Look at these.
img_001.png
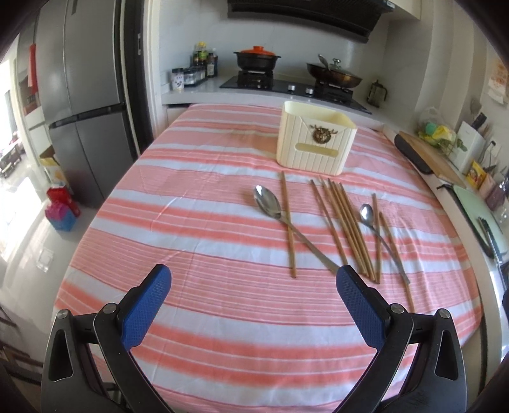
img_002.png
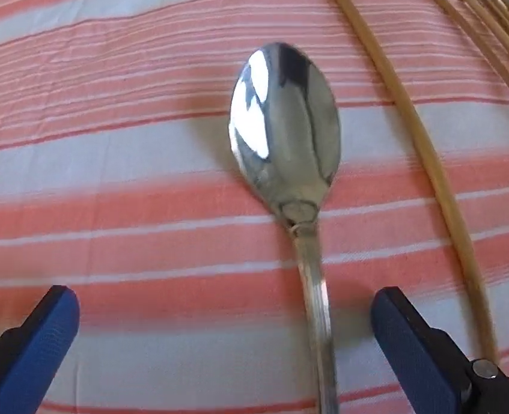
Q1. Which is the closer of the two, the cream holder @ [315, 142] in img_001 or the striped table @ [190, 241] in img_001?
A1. the striped table

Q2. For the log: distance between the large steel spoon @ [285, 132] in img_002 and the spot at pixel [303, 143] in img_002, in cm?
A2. roughly 0.7 cm

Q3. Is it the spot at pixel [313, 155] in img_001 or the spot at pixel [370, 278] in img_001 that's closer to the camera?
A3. the spot at pixel [370, 278] in img_001

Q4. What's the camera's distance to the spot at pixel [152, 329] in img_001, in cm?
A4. roughly 18.2 cm

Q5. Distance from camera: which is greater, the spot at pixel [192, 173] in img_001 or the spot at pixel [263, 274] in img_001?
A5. the spot at pixel [192, 173] in img_001

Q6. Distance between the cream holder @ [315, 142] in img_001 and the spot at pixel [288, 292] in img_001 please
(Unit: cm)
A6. roughly 29.9 cm

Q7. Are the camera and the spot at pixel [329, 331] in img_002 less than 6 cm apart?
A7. no

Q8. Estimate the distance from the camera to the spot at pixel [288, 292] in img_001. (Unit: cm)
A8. roughly 23.9 cm

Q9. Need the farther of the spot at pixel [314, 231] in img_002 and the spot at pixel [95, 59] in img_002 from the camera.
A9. the spot at pixel [95, 59] in img_002

